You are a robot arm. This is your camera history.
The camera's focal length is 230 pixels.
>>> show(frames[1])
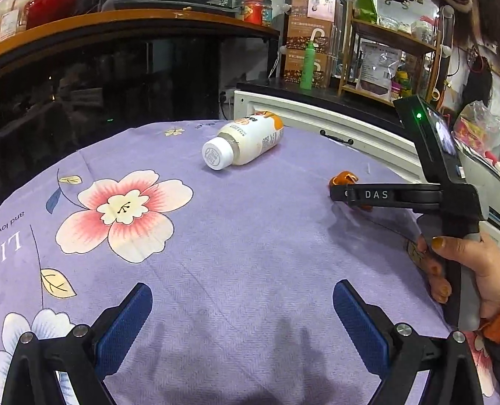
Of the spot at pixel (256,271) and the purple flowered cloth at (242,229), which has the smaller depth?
spot at pixel (256,271)
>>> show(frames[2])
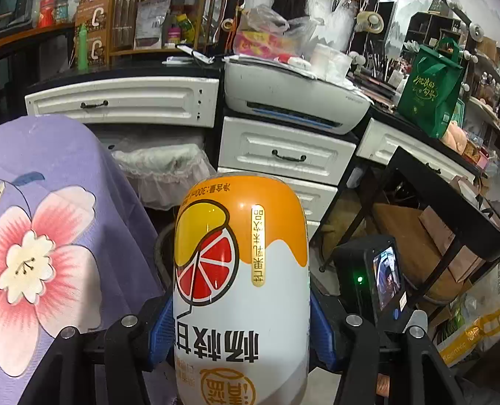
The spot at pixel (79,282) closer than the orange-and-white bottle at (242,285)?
no
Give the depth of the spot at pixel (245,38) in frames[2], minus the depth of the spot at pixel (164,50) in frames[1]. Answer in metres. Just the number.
-0.610
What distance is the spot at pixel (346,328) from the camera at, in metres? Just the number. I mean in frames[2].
0.068
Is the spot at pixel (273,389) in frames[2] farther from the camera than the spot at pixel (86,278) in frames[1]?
no
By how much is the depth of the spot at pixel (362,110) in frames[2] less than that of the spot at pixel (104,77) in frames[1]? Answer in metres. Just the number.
0.762
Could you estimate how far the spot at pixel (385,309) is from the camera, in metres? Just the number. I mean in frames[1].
0.153
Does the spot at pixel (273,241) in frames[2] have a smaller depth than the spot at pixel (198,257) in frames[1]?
yes
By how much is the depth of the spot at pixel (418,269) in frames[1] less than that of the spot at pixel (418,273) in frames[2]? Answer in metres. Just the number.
0.322
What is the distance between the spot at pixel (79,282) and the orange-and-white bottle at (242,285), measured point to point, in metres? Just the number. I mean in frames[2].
0.113
